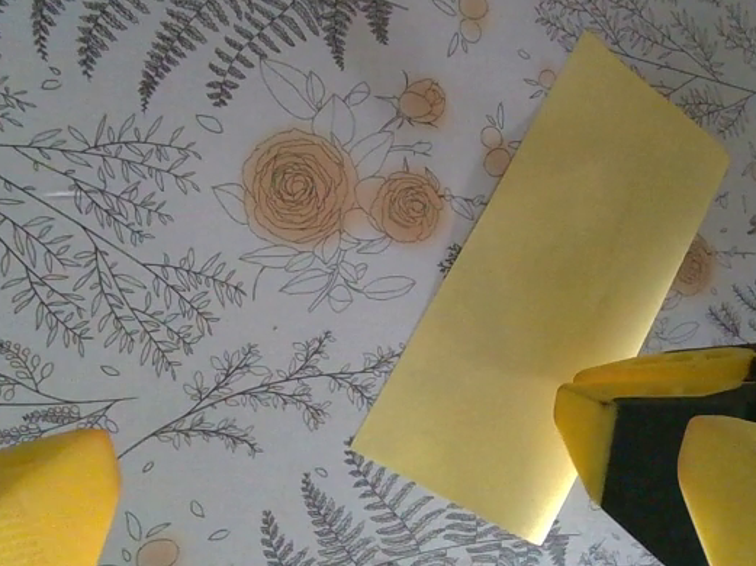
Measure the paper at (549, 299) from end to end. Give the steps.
Real size ≈ 19.8 cm
Edge pixels: (444, 498), (659, 94)
Size in the image = √((659 - 444)² + (498 - 94)²) = 458 px
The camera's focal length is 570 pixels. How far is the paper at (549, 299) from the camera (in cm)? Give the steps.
Distance = focal length · real size / size in the image = 570 · 19.8 / 458 = 24.6 cm
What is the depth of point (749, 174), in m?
0.278
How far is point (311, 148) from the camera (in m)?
0.197
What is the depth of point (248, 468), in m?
0.193
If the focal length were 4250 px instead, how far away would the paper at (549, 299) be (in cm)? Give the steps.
Distance = focal length · real size / size in the image = 4250 · 19.8 / 458 = 183.7 cm
